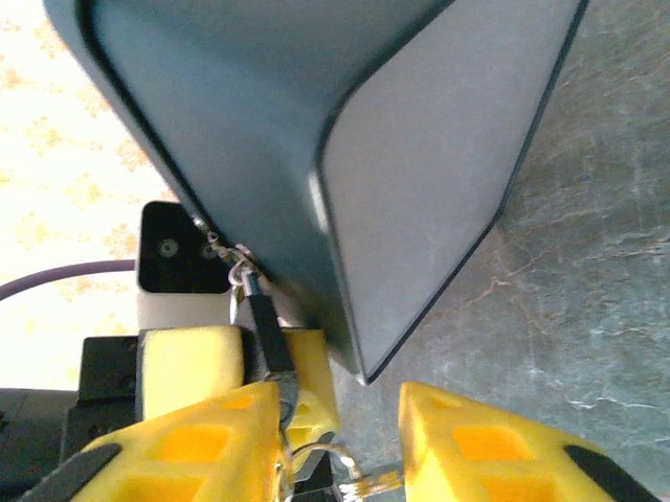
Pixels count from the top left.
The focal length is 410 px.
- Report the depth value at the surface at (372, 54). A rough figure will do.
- About 6 cm
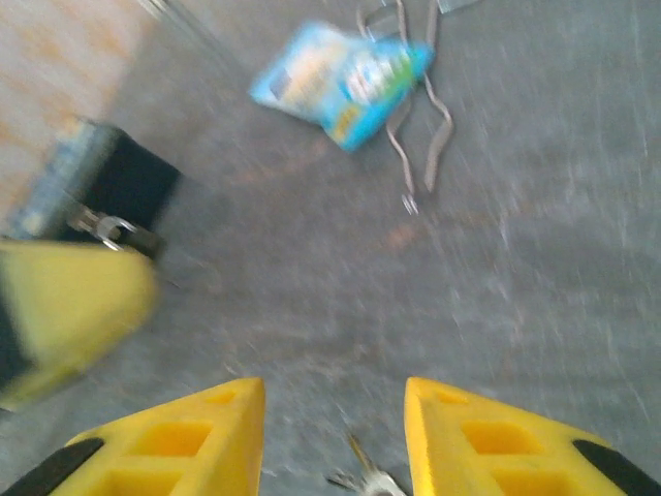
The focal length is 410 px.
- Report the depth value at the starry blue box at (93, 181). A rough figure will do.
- About 35 cm
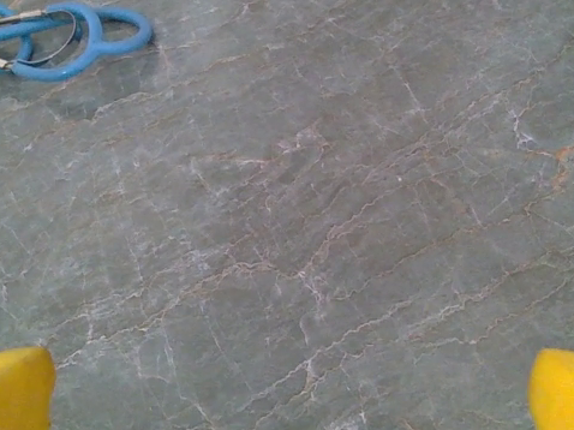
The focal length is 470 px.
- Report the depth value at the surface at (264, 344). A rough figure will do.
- About 23 cm
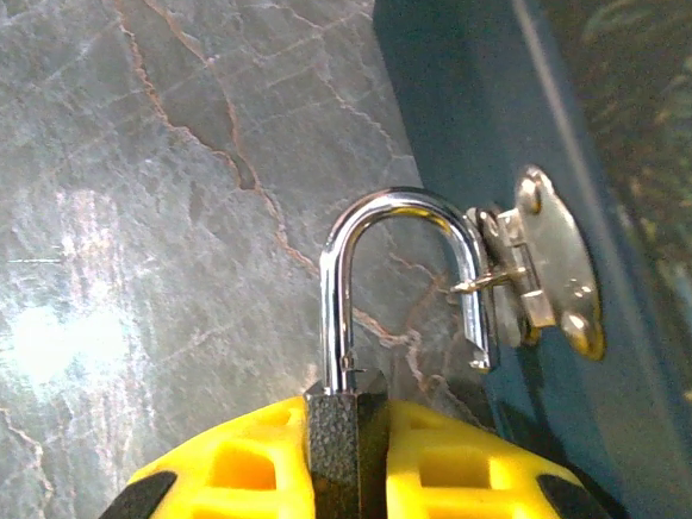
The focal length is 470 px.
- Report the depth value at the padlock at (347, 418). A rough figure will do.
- About 7 cm
